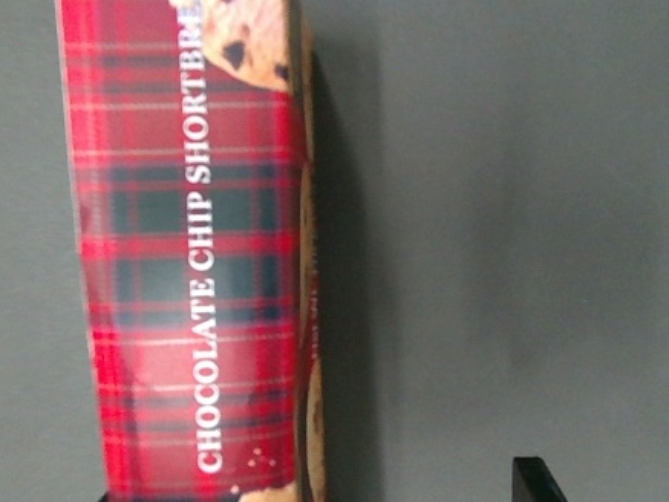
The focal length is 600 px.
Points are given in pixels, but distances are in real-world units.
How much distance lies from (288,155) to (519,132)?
11.3 cm

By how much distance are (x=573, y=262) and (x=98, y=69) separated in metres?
0.158

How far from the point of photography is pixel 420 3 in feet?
0.624

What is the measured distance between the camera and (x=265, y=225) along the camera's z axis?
0.108m

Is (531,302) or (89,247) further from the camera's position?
(531,302)

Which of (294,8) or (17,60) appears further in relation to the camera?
(17,60)

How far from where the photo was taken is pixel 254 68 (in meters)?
0.105

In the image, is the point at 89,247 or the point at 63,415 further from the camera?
the point at 63,415

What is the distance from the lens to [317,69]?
192 mm

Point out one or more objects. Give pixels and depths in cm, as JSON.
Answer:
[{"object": "red cookie box", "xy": [199, 279], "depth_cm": 10.8}]

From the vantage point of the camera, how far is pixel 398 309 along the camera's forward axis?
20.0 centimetres

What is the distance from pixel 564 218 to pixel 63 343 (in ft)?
0.563

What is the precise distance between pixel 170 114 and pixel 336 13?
10.4cm

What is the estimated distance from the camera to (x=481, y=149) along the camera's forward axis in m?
0.195

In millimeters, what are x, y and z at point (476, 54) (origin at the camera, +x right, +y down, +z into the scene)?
(47, -64, 192)

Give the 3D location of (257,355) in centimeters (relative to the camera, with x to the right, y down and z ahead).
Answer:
(-1.4, 1.9, 10.9)

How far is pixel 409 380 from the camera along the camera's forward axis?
0.663 feet

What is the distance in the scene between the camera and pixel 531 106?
19.4 centimetres
